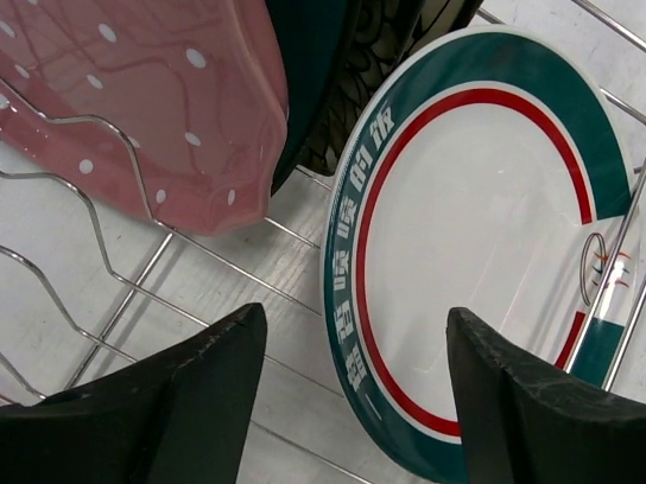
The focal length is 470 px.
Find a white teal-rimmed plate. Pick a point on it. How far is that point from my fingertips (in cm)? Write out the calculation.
Where the fingertips would meet: at (354, 316), depth ≈ 14.9 cm
White teal-rimmed plate: at (481, 171), depth ≈ 21.4 cm
Forward = object depth - fingertip depth = 21.4 - 14.9 = 6.5 cm
Right of the fingertips ≈ 5.6 cm
Down from the fingertips ≈ -5.9 cm
Straight-line distance = √(forward² + right² + down²) = √(6.5² + 5.6² + (-5.9)²) = 10.4 cm
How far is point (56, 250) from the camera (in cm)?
23.6
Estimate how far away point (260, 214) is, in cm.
17.7
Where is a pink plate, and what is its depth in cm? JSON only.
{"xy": [170, 57], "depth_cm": 14.1}
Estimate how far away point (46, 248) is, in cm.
23.6
